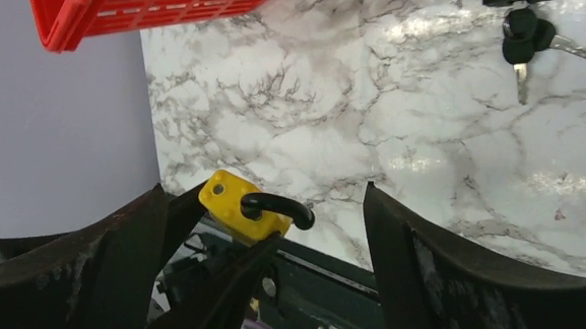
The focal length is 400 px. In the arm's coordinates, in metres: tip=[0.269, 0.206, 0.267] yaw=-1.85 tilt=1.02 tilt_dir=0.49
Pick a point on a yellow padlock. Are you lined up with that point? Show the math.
Yellow padlock: at (220, 194)
Going straight down, the gripper lands at: (512, 121)
Error right in the image: about -0.067 m
Error up in the image: about -0.021 m
Image right, in the arm's axes = (cos(yaw), sin(yaw)) = (cos(-1.85), sin(-1.85)) = (-0.276, -0.961)
Image up, in the arm's axes = (-sin(yaw), cos(yaw)) = (0.961, -0.276)
Move = error right * image right + error up * image up = -0.067 * (-0.276, -0.961) + (-0.021) * (0.961, -0.276) = (-0.002, 0.070) m
New position = tip + move = (0.269, 0.206) + (-0.002, 0.070) = (0.267, 0.276) m
Distance to move = sqrt((-0.002)^2 + 0.070^2) = 0.070 m
Lined up (within 0.02 m)? 0.070 >= 0.02, so no
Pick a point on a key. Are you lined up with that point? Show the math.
Key: at (545, 39)
Going straight down, the gripper lands at: (512, 121)
Error right in the image: about 0.019 m
Error up in the image: about 0.063 m
Image right, in the arm's axes = (cos(yaw), sin(yaw)) = (cos(-1.85), sin(-1.85)) = (-0.276, -0.961)
Image up, in the arm's axes = (-sin(yaw), cos(yaw)) = (0.961, -0.276)
Move = error right * image right + error up * image up = 0.019 * (-0.276, -0.961) + 0.063 * (0.961, -0.276) = (0.055, -0.036) m
New position = tip + move = (0.269, 0.206) + (0.055, -0.036) = (0.324, 0.170) m
Distance to move = sqrt(0.055^2 + (-0.036)^2) = 0.066 m
Lined up (within 0.02 m)? 0.066 >= 0.02, so no
